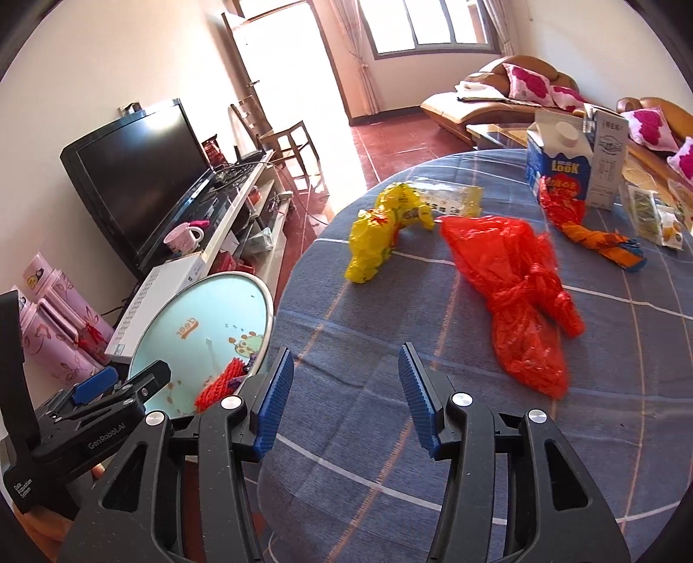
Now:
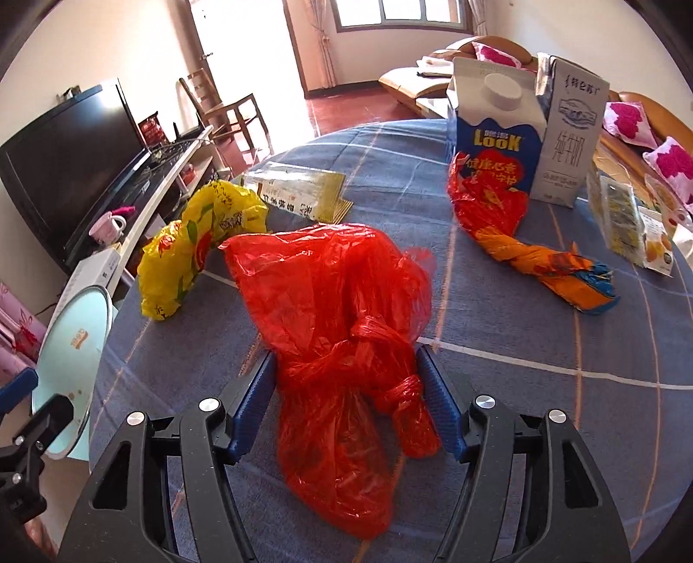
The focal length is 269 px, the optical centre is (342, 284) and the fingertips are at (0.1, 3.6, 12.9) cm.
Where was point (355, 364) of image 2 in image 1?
[536, 287]
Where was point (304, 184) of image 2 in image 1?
[451, 193]
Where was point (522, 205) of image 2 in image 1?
[582, 209]
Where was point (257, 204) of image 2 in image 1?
[423, 204]
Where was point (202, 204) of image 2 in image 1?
[396, 198]
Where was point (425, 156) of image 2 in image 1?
[512, 177]
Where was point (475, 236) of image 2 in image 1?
[561, 227]
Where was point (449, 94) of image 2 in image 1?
[533, 135]
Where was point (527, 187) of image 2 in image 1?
[583, 197]
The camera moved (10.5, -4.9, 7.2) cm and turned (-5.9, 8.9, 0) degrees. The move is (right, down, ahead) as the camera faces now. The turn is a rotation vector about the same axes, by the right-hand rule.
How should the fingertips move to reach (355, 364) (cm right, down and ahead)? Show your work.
Match in image 1: (536, 287)
Lens distortion: too large to triangulate
Depth by eye ≈ 10.3 cm
Right of the camera = (x − centre x) × depth ÷ focal length = (355 − 342) × 10.3 ÷ 269 = 0.5 cm
Down from the camera = (y − centre y) × depth ÷ focal length = (364 − 284) × 10.3 ÷ 269 = 3.1 cm
Offset = (right, down, depth) − fingertips = (0.5, 3.1, 10.3) − (0.1, 3.6, 12.9) = (0.4, -0.5, -2.6) cm
Is that point where the fingertips would close? maybe
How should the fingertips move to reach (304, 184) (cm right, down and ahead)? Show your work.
Match in image 1: (451, 193)
Lens distortion: too large to triangulate
Depth by eye ≈ 19.1 cm
Right of the camera ≈ -2.8 cm
Down from the camera ≈ -7.5 cm
Offset = (right, down, depth) − fingertips = (-2.8, -7.5, 19.1) − (0.1, 3.6, 12.9) = (-2.9, -11.1, 6.2) cm
Is that point where the fingertips would close? no
